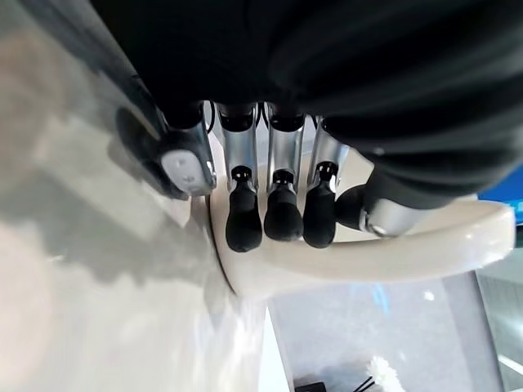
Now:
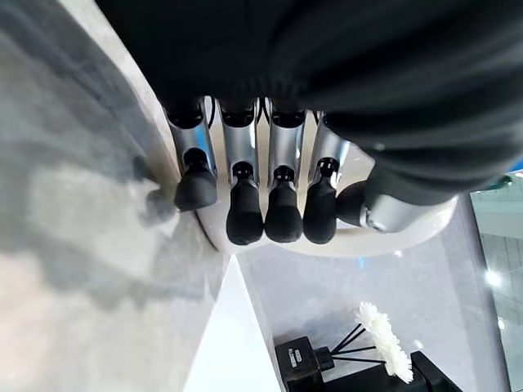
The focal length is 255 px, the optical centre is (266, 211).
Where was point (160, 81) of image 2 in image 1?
on the gripper
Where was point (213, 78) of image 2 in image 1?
on the gripper
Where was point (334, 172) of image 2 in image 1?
on the gripper
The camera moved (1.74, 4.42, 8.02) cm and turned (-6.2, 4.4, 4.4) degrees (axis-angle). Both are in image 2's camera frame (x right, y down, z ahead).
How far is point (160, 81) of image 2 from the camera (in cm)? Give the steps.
In image 1: it moves with the camera, so can't triangulate
Depth by eye ≈ 7.6 cm
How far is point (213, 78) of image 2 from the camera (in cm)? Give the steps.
In image 1: it moves with the camera, so can't triangulate
Depth by eye ≈ 7.1 cm
